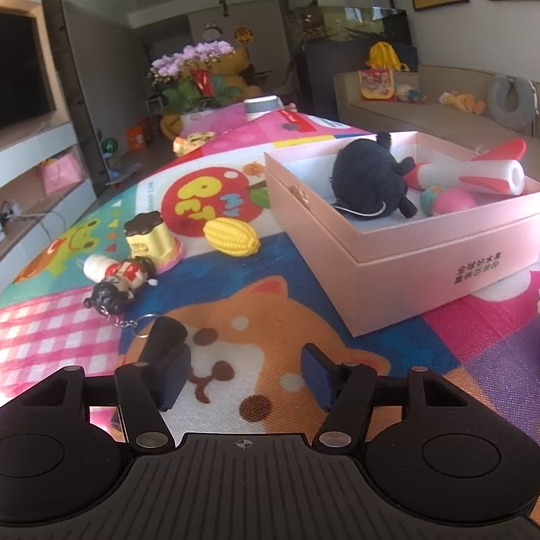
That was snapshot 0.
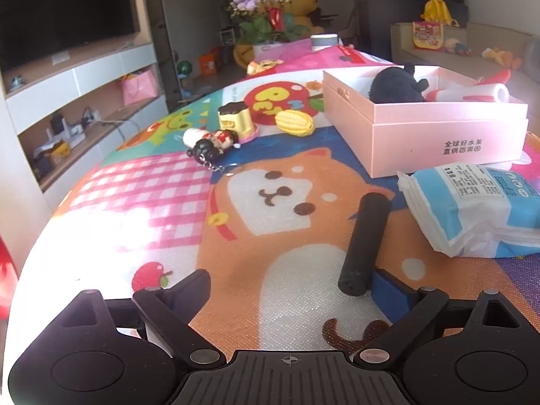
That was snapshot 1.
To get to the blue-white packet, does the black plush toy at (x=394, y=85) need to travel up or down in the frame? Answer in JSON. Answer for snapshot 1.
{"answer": "down"}
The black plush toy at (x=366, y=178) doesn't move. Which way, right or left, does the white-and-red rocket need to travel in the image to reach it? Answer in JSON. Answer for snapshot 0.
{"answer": "left"}
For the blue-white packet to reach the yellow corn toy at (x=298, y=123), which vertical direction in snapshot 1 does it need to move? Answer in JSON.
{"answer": "up"}
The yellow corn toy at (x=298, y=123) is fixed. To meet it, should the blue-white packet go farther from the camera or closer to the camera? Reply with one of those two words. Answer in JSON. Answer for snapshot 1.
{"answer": "farther"}
